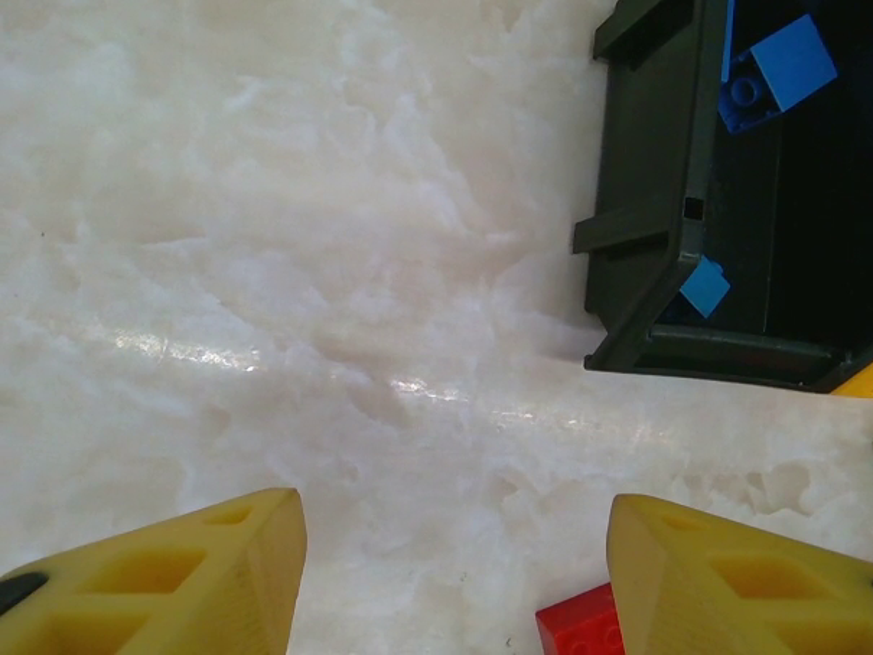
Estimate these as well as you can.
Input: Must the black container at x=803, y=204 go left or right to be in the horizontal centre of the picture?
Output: left
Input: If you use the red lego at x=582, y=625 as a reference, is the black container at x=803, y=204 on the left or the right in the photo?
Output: right
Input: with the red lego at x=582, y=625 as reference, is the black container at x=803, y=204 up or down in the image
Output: up
